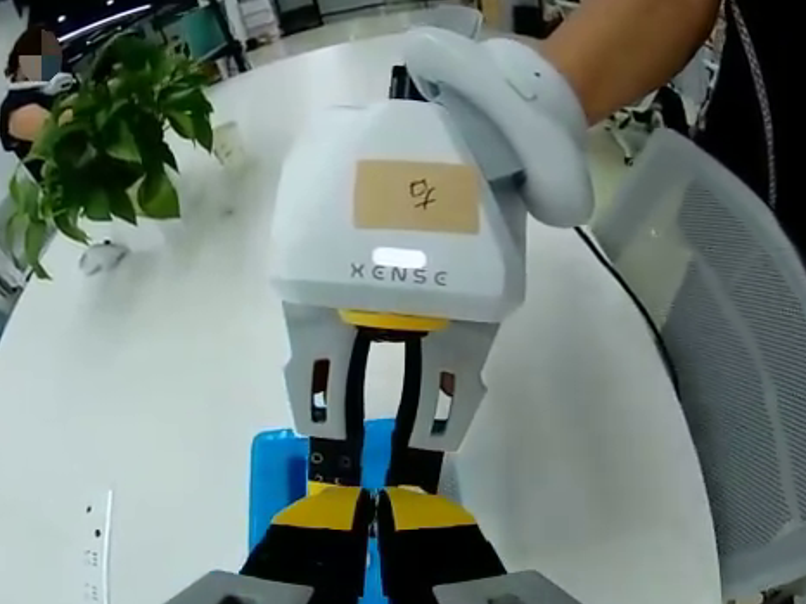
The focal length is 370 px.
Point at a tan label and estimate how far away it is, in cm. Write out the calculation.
Pixel: (400, 192)
Edges: (354, 192), (479, 199)
Size in the image = sqrt((479 - 354)^2 + (199 - 192)^2) = 125 px
True size: about 2.6 cm
Distance = focal length * true size / size in the image = 370 * 2.6 / 125 = 7.7 cm
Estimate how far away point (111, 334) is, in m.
0.431
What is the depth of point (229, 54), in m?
1.241
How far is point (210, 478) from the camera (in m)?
0.289
